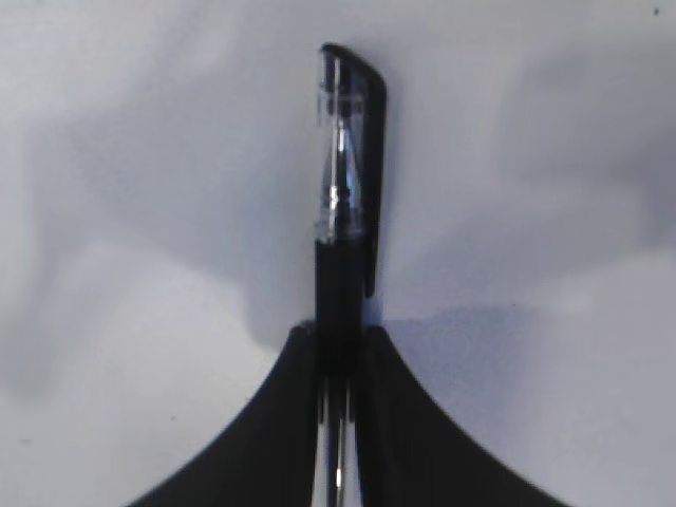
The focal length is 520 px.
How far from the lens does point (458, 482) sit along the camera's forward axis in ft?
0.208

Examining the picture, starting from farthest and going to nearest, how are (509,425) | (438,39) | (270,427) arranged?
1. (509,425)
2. (438,39)
3. (270,427)

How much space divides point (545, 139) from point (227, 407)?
95 millimetres

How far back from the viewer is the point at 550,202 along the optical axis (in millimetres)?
109

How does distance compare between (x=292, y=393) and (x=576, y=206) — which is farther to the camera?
(x=576, y=206)

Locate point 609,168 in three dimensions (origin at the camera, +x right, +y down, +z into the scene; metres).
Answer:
(0.055, -0.013, 0.106)

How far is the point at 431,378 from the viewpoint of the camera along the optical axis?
123 mm

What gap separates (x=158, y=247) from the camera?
0.116m

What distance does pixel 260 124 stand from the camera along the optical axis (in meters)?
0.106

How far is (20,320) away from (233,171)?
2.52 inches

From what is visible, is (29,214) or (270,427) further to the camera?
(29,214)

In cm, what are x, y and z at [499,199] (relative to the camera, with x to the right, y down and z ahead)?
(3.3, -0.7, 10.9)

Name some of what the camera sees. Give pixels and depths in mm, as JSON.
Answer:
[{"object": "pen", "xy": [343, 190], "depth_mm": 104}]

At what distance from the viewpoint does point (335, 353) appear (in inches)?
4.39

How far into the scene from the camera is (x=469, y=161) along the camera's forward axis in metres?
0.107

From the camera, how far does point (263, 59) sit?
103 millimetres

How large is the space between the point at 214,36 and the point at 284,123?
2.1 centimetres

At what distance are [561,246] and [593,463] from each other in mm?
57
